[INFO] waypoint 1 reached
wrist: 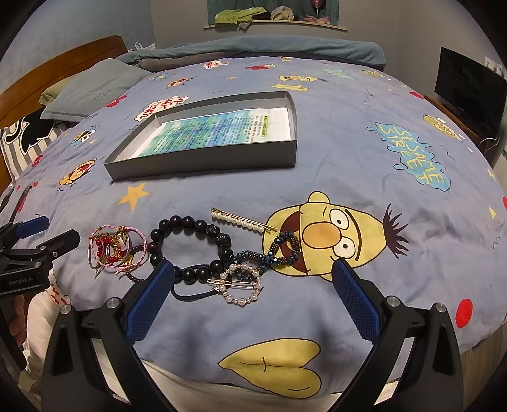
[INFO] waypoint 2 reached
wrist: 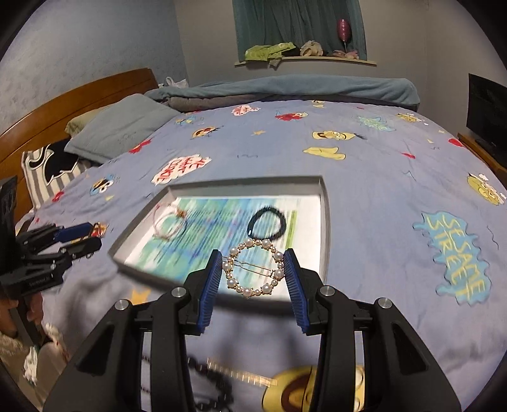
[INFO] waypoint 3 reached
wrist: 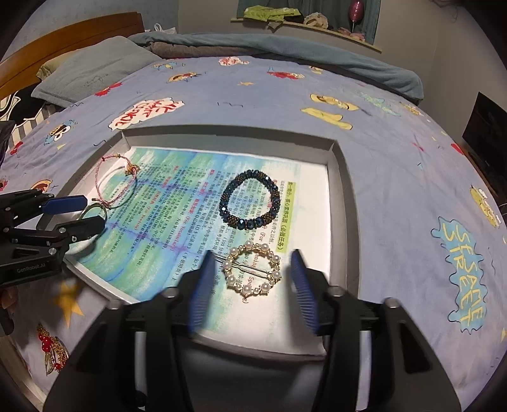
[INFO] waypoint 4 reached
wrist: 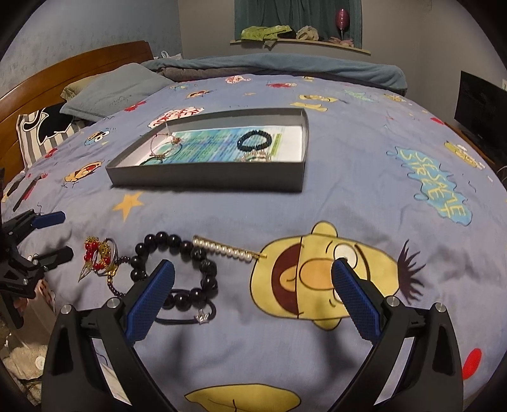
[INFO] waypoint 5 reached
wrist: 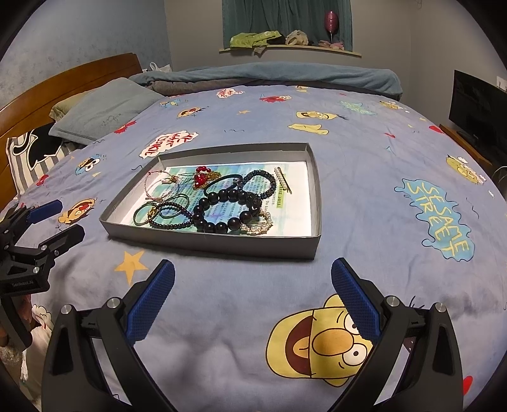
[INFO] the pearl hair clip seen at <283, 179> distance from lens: 0.280 m
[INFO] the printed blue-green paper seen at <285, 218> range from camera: 0.225 m
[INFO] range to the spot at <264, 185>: 0.275 m
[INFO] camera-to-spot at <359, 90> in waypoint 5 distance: 0.853 m
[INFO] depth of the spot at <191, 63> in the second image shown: 1.890 m
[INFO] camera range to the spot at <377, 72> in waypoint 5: 0.773 m
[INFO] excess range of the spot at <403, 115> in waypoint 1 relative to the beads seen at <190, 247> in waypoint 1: 0.128 m
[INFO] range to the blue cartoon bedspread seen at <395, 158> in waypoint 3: 0.245 m
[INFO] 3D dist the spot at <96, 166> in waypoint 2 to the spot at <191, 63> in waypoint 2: 2.017 m
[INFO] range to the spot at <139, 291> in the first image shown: 0.073 m
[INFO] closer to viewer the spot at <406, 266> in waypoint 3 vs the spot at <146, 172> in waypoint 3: the spot at <406, 266> in waypoint 3
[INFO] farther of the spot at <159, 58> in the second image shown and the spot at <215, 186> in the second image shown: the spot at <159, 58> in the second image shown
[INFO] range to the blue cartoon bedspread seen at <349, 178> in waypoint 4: 0.205 m
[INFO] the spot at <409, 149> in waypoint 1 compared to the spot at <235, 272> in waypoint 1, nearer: the spot at <235, 272> in waypoint 1
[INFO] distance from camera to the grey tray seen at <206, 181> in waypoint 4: 0.208 m
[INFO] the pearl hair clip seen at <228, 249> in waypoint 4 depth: 0.164 m
